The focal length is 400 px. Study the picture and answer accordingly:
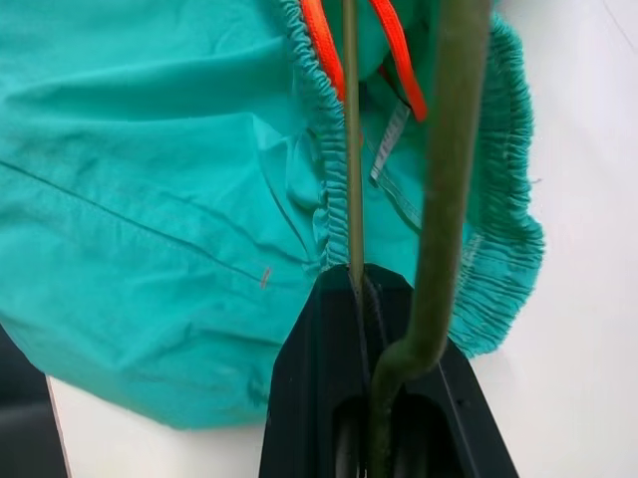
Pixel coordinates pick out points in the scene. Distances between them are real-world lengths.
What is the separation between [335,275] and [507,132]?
0.062 meters

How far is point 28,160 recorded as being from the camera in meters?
0.141

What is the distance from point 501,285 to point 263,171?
8.7 centimetres

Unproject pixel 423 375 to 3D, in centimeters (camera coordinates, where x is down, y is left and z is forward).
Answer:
(2.1, -1.7, 6.0)

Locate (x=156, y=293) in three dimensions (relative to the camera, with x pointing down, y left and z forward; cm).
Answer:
(1.9, 5.5, 13.6)

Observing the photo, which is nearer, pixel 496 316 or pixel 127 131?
pixel 496 316

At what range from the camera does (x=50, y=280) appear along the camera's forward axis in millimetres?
135

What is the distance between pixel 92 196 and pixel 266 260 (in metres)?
0.067

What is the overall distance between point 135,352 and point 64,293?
32 mm

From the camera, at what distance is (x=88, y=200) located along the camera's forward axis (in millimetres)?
139

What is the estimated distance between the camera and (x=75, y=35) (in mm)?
151

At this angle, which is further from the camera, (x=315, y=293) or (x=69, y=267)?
(x=69, y=267)

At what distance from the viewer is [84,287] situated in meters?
0.136

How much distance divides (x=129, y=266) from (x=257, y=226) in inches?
1.86

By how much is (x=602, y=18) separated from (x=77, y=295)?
300 millimetres

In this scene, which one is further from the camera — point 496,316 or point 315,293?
point 496,316

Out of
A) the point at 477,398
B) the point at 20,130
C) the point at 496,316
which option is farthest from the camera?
the point at 20,130

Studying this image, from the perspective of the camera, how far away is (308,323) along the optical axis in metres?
0.069

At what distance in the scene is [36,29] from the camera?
0.152m

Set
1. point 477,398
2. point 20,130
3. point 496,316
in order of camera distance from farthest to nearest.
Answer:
1. point 20,130
2. point 496,316
3. point 477,398

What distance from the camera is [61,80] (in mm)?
145

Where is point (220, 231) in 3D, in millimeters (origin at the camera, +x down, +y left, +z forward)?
(-3, 33, 138)

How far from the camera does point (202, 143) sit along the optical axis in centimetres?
14.7
